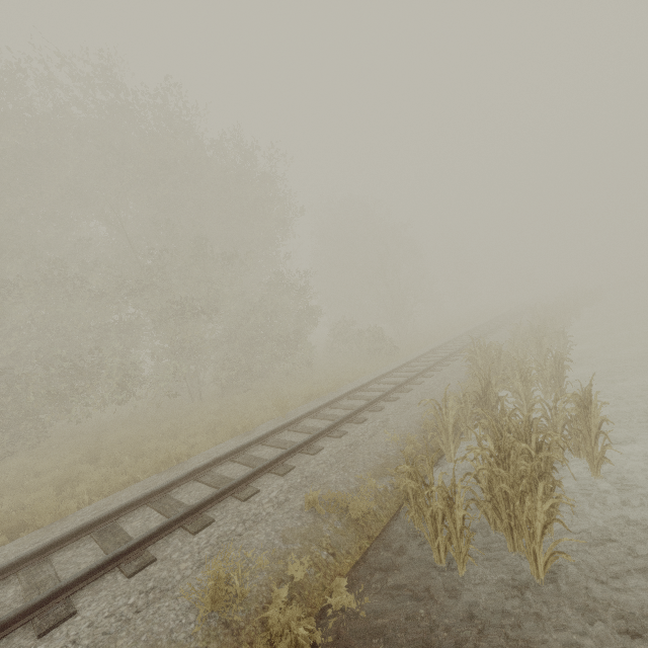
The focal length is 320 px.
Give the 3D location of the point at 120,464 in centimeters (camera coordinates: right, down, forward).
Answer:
(-685, 473, 1094)

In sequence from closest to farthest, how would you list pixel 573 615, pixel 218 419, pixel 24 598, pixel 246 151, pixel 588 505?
1. pixel 573 615
2. pixel 24 598
3. pixel 588 505
4. pixel 218 419
5. pixel 246 151

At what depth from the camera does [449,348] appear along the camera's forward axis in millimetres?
18312

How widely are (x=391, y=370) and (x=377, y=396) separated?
3.96 metres

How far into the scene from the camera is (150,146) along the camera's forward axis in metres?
15.5

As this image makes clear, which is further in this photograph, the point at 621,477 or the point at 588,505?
the point at 621,477

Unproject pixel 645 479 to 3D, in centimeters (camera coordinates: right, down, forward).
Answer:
(605, 292, 610)

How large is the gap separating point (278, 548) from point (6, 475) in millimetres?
11936

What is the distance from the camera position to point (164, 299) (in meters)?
15.4

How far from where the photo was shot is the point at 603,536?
195 inches

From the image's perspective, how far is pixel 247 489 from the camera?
6.49 m

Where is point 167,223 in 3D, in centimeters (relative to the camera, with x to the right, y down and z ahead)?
(-779, -501, 1612)

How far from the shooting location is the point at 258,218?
22.3m

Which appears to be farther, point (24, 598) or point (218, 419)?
point (218, 419)

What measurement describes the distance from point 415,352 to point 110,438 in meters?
16.1

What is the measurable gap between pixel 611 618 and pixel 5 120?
22363 mm

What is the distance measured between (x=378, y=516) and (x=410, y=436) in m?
2.24

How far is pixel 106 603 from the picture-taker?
427 centimetres

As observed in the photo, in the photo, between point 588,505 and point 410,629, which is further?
point 588,505

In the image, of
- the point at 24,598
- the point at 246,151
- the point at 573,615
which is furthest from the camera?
the point at 246,151

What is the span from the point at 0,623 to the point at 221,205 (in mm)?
20093

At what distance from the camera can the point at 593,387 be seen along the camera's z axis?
11273 mm
